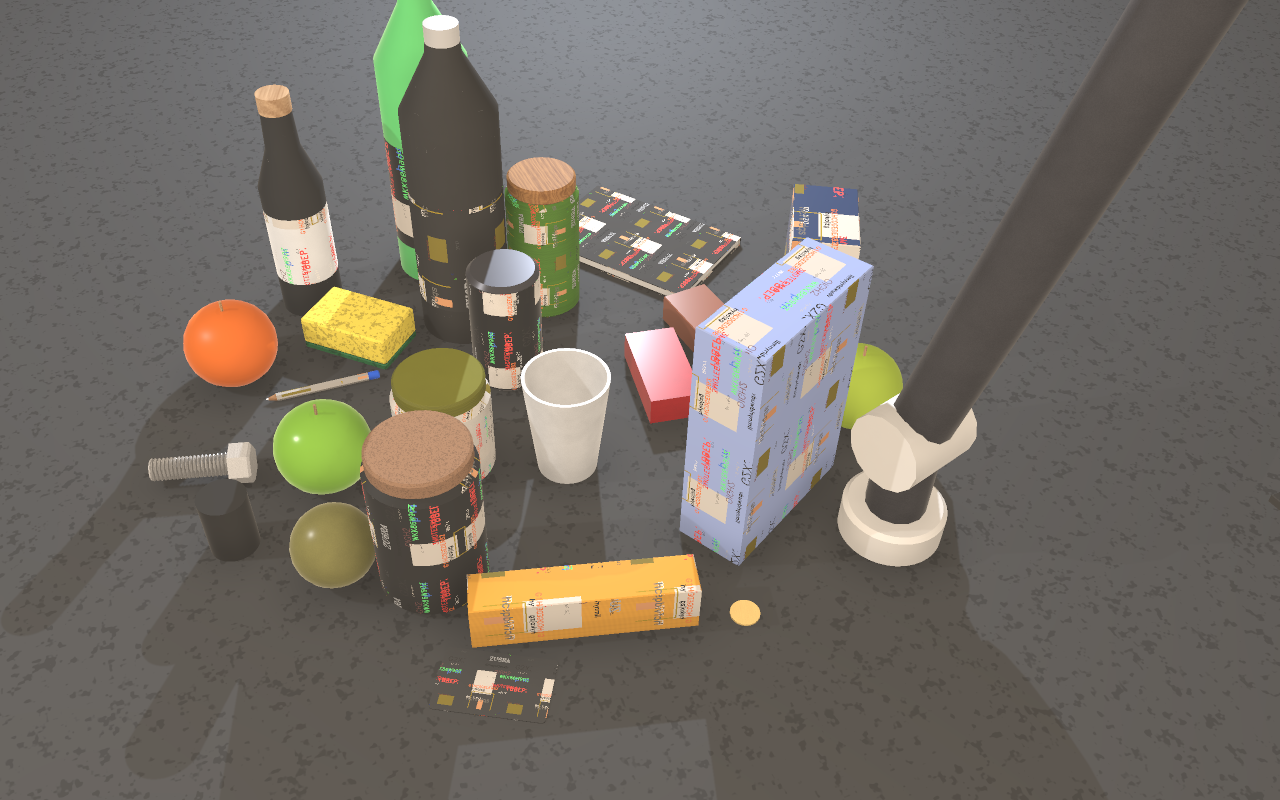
From the lens, the book at pixel (648, 243) is about 1244 millimetres away.
Of the box at pixel (583, 600) and the pencil at pixel (325, 386), nearest the camera position is the box.
From the lens, pixel (735, 444) is about 843 millimetres away.
